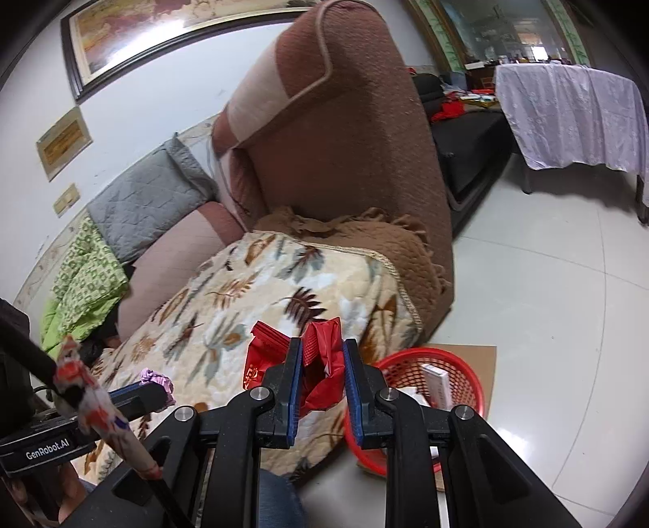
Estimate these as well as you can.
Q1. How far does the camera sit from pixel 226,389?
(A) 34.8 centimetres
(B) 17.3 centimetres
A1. A

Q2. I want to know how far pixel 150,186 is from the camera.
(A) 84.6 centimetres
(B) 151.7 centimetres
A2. A

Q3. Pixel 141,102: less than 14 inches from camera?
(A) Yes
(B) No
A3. B

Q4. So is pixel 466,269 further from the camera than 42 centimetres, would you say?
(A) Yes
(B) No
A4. A

